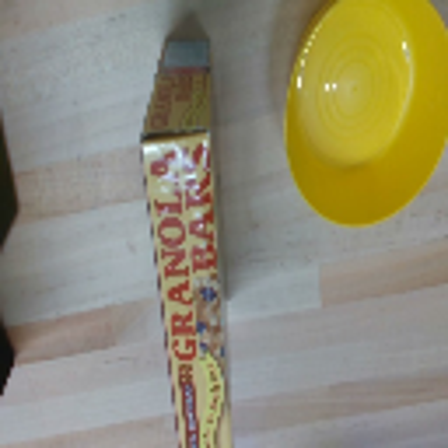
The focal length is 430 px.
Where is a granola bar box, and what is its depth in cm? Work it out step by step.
Position in the image: (194, 264)
Edge pixels: (154, 239), (214, 236)
Size in pixels = √((214 − 154)² + (239 − 236)²) = 60 px
Physical size ≈ 2.7 cm
Distance from the camera = focal length × physical size ÷ size in pixels = 430 × 2.7 ÷ 60 = 19.4 cm
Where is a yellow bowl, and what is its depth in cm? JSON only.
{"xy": [372, 110], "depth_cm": 32.2}
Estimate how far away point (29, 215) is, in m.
0.347
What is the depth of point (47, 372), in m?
0.412
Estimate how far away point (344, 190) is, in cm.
32.2
